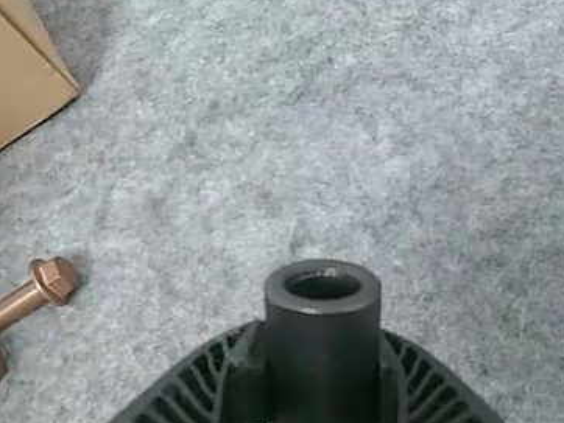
How far is the upright black sleeve at (321, 403) from me, looking through this camera, in cm?
The camera is 11.8 centimetres from the upright black sleeve at (321, 403).
Does the gap between the lens and the point at (549, 146) exceed 40 centimetres? Answer yes or no.
no
Quick one: depth of the point at (511, 206), in cm?
24.5 centimetres, roughly.
Seen from the camera, which is farther off, the point at (296, 78) or the point at (530, 400)?
The point at (296, 78).
From the point at (11, 386), how far is the upright black sleeve at (321, 403), in cm?
Roughly 19.0 centimetres.
Could you estimate how far the point at (341, 56) is from the camera, in cm?
The point at (341, 56) sits about 29.7 centimetres away.
